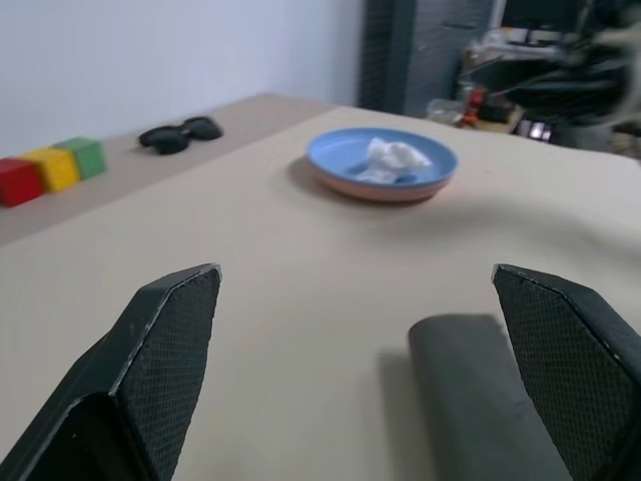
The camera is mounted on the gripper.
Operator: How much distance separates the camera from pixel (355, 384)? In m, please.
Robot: Depth: 0.242 metres.
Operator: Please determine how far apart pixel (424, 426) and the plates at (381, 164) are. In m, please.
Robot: About 0.328 metres, straight-line.
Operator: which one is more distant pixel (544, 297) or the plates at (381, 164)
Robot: The plates at (381, 164) is deeper.
